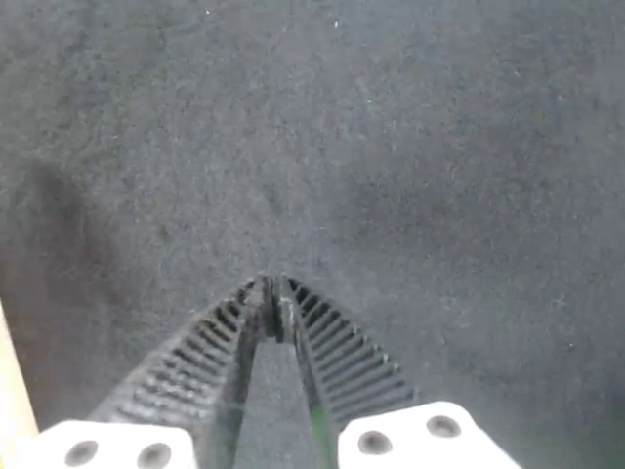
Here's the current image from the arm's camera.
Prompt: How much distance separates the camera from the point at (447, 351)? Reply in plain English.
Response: Seen from the camera, the point at (447, 351) lies at a depth of 0.168 meters.

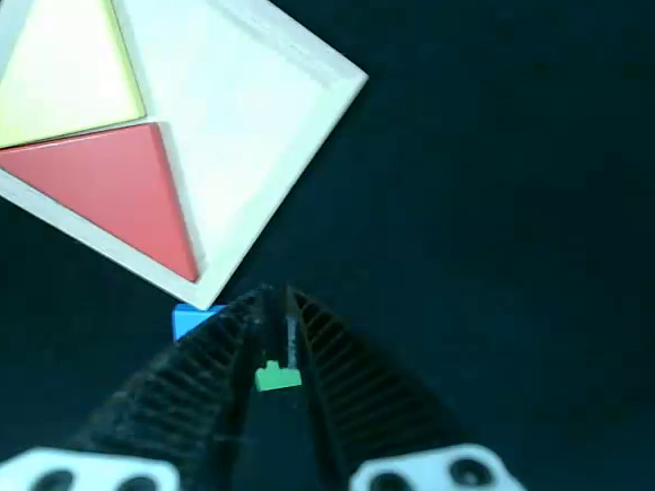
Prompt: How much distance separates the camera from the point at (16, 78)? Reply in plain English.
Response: Seen from the camera, the point at (16, 78) lies at a depth of 0.187 meters.

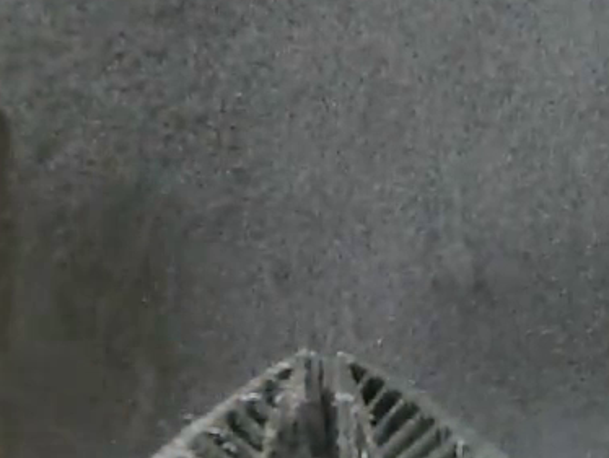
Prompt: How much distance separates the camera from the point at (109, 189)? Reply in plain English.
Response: Seen from the camera, the point at (109, 189) lies at a depth of 0.168 meters.

